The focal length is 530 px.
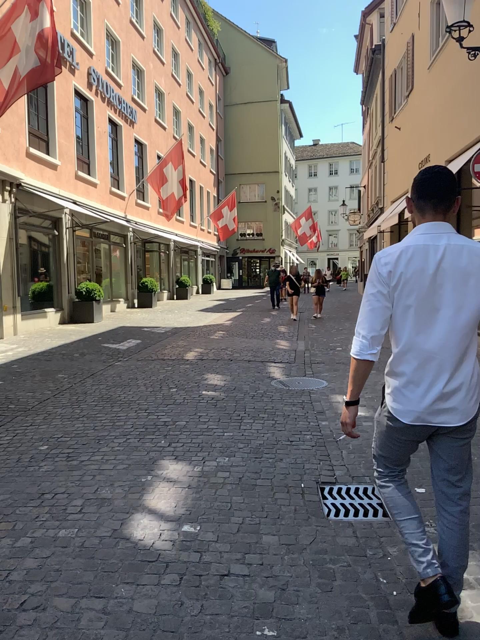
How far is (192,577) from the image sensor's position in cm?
239

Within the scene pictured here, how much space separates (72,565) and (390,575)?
1.47 m

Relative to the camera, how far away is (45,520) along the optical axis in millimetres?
2992

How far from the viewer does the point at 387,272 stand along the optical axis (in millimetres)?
1891

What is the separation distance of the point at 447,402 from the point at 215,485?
197 cm

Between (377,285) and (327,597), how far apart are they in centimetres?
136

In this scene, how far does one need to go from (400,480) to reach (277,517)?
44.7 inches

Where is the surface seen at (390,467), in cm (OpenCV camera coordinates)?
(58, 58, 207)

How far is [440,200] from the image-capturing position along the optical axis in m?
1.93

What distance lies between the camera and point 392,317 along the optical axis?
6.43ft

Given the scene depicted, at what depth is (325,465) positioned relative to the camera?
3.87 metres

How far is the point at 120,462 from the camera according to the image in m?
3.87

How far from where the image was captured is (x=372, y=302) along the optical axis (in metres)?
1.94

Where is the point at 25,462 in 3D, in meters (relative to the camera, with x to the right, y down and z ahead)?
(-1.59, 1.06, 3.93)

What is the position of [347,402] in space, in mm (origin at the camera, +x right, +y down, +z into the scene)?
(417, 331, 2096)

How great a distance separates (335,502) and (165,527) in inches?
41.1

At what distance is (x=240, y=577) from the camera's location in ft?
7.87
